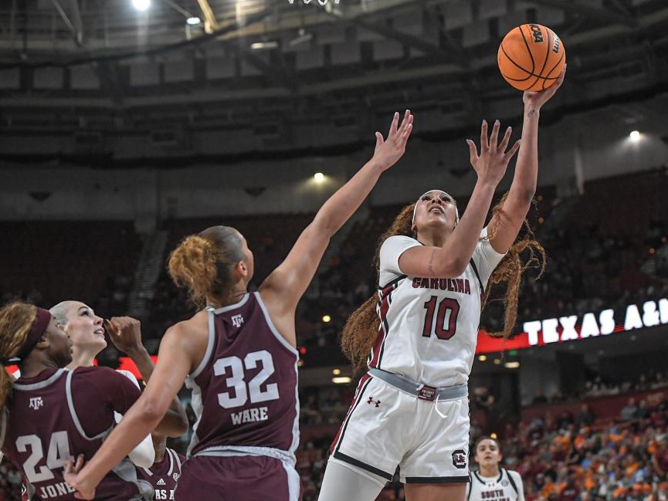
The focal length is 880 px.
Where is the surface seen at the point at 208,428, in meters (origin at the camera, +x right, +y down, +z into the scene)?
(-0.49, 0.69, 3.43)

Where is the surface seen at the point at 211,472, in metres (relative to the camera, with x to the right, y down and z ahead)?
(-0.46, 0.84, 3.34)

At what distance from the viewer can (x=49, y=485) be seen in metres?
3.61

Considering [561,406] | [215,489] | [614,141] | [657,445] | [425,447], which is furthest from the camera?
[614,141]

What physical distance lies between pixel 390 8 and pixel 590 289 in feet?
29.3

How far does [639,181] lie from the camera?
87.1ft

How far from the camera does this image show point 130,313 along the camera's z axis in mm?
27114

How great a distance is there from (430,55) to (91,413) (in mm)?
22676

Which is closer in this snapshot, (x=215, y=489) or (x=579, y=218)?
(x=215, y=489)

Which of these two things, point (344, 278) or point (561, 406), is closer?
point (561, 406)

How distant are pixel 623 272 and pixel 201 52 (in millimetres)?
13377

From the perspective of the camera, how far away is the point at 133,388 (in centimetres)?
360

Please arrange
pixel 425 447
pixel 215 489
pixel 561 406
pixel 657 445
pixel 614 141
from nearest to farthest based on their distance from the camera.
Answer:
pixel 215 489, pixel 425 447, pixel 657 445, pixel 561 406, pixel 614 141

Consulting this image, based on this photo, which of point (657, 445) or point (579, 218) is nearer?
point (657, 445)

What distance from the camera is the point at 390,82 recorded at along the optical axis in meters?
26.5

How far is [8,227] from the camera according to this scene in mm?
30737

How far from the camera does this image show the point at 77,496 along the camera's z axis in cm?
362

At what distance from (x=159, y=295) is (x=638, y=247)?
14500 mm

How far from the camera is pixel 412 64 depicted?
2675cm

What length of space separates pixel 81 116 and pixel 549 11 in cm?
1554

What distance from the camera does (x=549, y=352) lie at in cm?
2582

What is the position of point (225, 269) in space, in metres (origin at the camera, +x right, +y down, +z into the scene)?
(-0.43, 0.07, 3.51)

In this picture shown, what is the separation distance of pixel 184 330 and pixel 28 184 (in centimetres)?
3026
